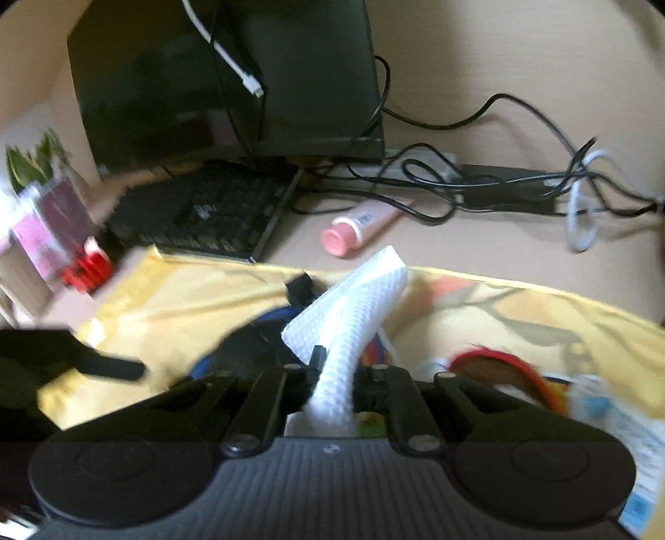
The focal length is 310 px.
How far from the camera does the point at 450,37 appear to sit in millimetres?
257

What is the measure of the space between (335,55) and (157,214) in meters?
0.335

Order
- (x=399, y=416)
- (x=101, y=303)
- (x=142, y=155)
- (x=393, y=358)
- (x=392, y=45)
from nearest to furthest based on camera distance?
(x=399, y=416)
(x=393, y=358)
(x=392, y=45)
(x=101, y=303)
(x=142, y=155)

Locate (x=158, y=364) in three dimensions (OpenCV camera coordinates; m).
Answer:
(-0.155, 0.076, 0.239)

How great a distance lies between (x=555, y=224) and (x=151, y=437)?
14.32 inches

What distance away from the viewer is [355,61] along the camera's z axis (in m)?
0.205

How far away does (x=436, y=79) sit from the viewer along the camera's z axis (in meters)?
0.305

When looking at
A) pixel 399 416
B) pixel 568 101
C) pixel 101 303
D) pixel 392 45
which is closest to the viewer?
pixel 399 416

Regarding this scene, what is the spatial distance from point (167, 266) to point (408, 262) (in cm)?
28.7

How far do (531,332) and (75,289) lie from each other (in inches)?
24.01

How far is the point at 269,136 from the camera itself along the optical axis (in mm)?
295

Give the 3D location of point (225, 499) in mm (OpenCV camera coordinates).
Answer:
(-17, 36, 39)

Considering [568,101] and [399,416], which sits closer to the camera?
[399,416]

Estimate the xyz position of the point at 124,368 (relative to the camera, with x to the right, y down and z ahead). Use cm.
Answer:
(-14.3, 6.1, 17.3)

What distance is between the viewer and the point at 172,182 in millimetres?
436

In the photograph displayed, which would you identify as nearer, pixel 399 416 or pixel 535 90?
pixel 399 416

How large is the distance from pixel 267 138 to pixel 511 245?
0.270 meters

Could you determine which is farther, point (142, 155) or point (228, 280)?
point (142, 155)

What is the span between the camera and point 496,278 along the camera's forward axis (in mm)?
226

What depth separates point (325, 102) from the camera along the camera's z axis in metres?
0.242

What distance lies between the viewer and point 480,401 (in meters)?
0.072

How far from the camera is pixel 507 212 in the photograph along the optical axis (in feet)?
0.971

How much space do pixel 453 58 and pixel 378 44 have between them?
0.095m
